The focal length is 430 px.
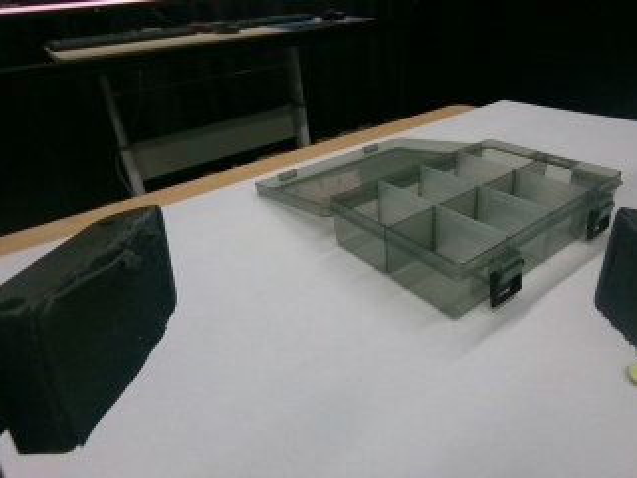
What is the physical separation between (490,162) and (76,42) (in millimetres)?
1342

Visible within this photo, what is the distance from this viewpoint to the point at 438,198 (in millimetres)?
363

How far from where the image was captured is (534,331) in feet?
0.789

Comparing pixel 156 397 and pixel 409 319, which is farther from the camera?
pixel 409 319

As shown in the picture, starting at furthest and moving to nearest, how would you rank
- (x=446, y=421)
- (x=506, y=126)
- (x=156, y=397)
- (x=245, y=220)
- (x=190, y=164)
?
(x=190, y=164), (x=506, y=126), (x=245, y=220), (x=156, y=397), (x=446, y=421)

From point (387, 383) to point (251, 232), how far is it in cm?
20.2

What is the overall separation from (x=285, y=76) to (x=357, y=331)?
71.96 inches

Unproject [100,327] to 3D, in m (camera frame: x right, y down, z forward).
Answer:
(-0.032, 0.013, 0.066)

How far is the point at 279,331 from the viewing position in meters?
0.266

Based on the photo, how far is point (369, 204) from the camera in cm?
35.5

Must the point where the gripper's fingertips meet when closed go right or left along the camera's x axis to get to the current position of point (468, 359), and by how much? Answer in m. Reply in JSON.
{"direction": "right", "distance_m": 0.062}

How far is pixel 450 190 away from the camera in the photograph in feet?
1.144

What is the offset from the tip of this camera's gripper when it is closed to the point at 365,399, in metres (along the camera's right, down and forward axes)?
(0.004, 0.074, 0.103)

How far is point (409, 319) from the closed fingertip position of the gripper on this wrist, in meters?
0.161

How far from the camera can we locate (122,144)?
60.57 inches

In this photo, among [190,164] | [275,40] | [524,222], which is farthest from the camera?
[190,164]

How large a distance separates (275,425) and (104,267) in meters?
0.165

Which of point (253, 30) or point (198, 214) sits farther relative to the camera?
point (253, 30)

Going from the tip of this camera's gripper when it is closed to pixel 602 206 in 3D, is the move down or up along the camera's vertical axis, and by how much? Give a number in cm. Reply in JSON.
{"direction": "up", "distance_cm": 3.1}

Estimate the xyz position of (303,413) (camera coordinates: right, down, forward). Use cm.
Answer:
(-0.7, 8.5, 21.2)

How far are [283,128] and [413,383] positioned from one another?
5.740 ft

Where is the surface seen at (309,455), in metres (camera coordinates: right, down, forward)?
(-0.004, 0.096, 0.192)

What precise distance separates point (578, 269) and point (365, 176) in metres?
0.232

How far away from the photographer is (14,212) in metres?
1.546

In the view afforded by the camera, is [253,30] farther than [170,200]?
Yes

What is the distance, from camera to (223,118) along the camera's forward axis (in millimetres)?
1869

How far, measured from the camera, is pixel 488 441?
186mm
